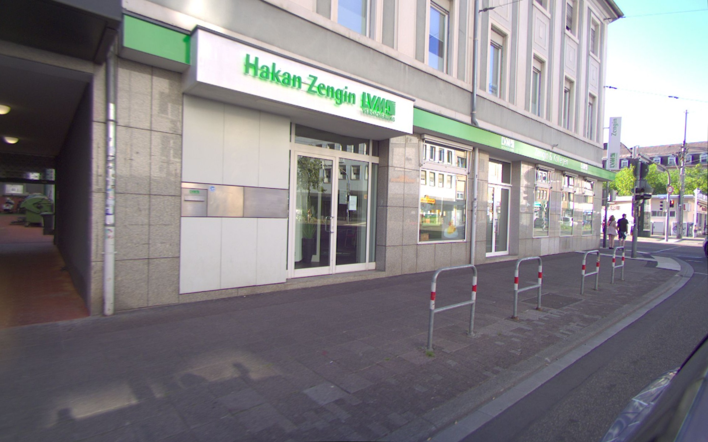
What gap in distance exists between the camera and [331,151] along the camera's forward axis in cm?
752

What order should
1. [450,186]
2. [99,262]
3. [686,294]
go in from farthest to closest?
[450,186], [686,294], [99,262]

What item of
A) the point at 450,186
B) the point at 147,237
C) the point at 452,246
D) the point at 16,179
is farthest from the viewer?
the point at 16,179

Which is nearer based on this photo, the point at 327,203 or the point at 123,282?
the point at 123,282

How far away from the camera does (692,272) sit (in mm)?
10287

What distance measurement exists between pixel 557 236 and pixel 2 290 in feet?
53.0

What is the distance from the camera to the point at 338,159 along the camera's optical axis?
8.62m

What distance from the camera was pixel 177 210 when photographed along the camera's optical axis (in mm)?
5340

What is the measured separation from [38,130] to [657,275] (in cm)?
1583

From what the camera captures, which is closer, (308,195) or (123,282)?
(123,282)

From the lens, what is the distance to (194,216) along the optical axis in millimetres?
5529

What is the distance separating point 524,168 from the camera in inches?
511

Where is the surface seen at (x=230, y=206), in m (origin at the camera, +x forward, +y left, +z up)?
(5.87, 1.90, 0.15)

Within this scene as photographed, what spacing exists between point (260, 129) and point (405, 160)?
145 inches

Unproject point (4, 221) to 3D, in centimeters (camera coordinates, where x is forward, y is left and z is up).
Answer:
(1895, 1784, -22)

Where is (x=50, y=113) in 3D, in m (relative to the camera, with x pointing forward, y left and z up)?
(7.03, 5.74, 1.90)

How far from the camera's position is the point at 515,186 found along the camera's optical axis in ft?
41.0

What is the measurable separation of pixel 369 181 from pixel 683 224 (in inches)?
1455

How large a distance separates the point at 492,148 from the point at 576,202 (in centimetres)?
735

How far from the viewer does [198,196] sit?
18.0 ft

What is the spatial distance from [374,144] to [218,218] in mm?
4239

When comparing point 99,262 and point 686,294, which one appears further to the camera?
point 686,294

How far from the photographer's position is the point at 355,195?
800 cm
